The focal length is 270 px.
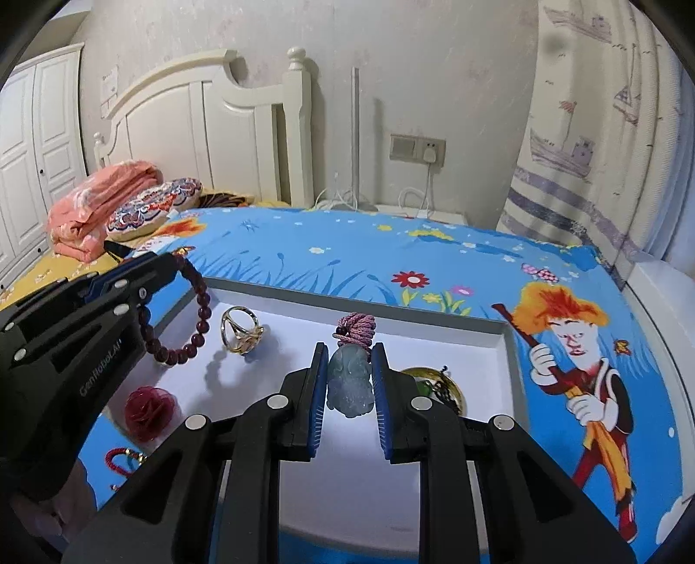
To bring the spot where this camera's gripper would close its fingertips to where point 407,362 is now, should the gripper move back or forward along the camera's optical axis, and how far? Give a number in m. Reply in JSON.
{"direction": "forward", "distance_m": 0.072}

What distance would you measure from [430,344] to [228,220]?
1.226ft

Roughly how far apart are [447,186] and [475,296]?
654 mm

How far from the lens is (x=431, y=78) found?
59.7 centimetres

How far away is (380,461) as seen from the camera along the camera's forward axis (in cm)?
14.1

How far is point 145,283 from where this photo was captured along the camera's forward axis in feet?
0.37

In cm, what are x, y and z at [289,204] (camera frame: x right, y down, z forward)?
(-22.2, -30.9, 95.0)

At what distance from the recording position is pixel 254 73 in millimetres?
690

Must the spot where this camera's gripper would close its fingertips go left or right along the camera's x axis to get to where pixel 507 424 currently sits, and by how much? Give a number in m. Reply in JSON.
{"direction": "right", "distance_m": 0.046}

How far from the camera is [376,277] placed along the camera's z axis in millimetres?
298

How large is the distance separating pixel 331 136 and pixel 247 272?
0.69m

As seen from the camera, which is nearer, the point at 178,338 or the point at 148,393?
the point at 148,393

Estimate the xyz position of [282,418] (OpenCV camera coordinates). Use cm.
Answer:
(-2.0, 3.9, 7.2)

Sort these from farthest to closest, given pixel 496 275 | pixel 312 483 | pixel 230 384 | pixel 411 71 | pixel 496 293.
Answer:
pixel 411 71, pixel 496 275, pixel 496 293, pixel 230 384, pixel 312 483

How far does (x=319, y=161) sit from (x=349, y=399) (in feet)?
2.95

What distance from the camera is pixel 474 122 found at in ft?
2.12

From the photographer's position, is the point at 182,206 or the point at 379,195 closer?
the point at 182,206

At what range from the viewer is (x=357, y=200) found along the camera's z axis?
0.82 meters

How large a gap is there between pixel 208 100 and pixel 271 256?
2.942ft

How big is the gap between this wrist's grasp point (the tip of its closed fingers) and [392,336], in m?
0.10

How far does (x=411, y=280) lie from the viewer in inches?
11.58

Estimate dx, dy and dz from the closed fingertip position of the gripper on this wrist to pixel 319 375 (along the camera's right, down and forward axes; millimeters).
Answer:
(-12, -3, -33)

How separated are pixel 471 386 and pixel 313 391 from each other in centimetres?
14.7

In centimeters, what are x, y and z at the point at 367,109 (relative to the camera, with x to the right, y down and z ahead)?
(5.7, -56.2, 71.1)

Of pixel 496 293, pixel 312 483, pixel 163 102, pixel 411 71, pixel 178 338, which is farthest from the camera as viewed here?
pixel 163 102

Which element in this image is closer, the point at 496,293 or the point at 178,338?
the point at 178,338

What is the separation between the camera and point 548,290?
0.904ft
